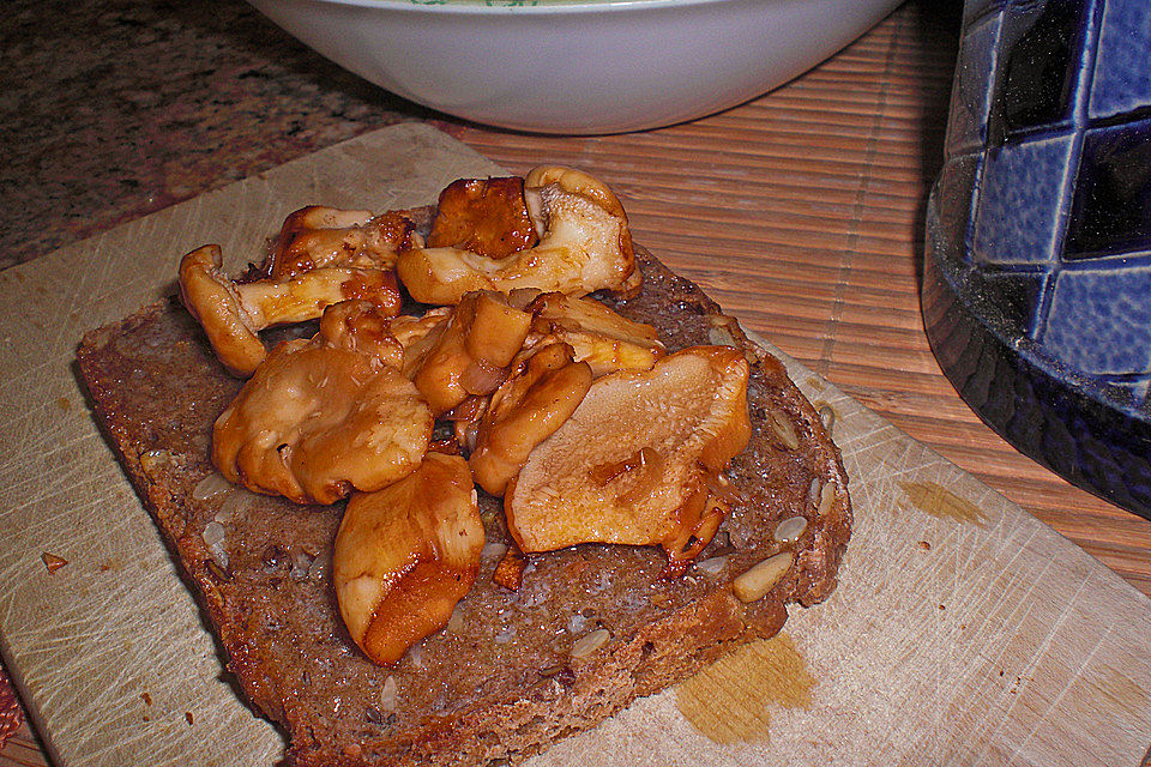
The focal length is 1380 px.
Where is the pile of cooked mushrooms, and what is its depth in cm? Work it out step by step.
Pixel: (472, 378)
Opposite edges: (214, 349), (746, 435)
Apparent span = √((746 - 214)² + (435 - 349)²) = 539 px
Physical span ≈ 8.0 cm
Depth = focal length × physical span / apparent span = 1380 × 8.0 / 539 = 20.5 cm
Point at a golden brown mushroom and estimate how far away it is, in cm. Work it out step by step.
Pixel: (552, 260)
Opposite edges: (403, 282), (626, 224)
Apparent span = √((626 - 403)² + (282 - 224)²) = 230 px
Physical span ≈ 3.8 cm
Depth = focal length × physical span / apparent span = 1380 × 3.8 / 230 = 22.8 cm
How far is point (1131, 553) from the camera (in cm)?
22.6
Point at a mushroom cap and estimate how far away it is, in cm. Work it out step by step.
Pixel: (636, 454)
Opposite edges: (516, 541), (746, 375)
Apparent span = √((746 - 516)² + (541 - 375)²) = 284 px
Physical span ≈ 4.2 cm
Depth = focal length × physical span / apparent span = 1380 × 4.2 / 284 = 20.4 cm
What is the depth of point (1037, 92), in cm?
20.8
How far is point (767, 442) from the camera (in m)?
0.221
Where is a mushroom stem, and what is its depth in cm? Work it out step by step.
Pixel: (269, 302)
Opposite edges: (190, 309), (398, 290)
Apparent span = √((398 - 190)² + (309 - 290)²) = 209 px
Physical span ≈ 3.4 cm
Depth = focal length × physical span / apparent span = 1380 × 3.4 / 209 = 22.4 cm
